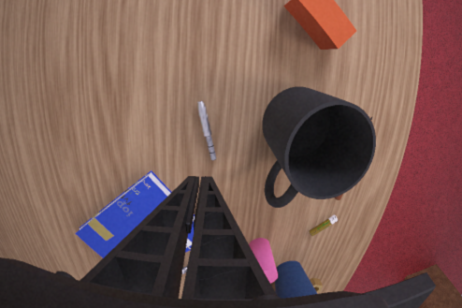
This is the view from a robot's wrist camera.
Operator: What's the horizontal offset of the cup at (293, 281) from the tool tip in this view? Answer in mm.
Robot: Right: 112 millimeters
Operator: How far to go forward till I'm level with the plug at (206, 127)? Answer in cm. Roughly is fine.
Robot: 14 centimeters
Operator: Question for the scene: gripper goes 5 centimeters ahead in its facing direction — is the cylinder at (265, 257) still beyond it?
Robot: Yes
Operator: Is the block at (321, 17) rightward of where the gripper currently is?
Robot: Yes
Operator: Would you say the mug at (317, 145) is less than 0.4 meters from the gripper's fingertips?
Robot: Yes
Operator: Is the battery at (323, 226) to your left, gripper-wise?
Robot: No
